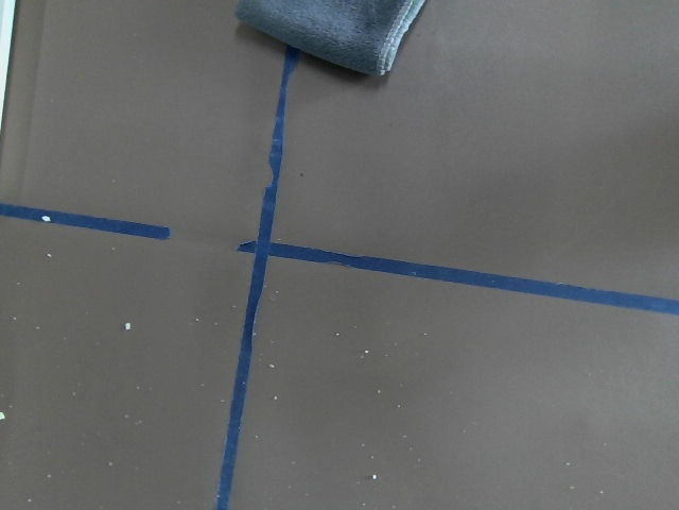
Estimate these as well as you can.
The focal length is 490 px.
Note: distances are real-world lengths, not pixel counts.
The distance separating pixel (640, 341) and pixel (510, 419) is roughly 10.2 cm.
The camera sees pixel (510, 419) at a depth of 34.3 cm.
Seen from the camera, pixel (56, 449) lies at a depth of 37.6 cm.
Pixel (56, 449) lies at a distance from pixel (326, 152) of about 30.7 cm.
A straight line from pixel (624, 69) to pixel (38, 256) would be 44.9 cm long.
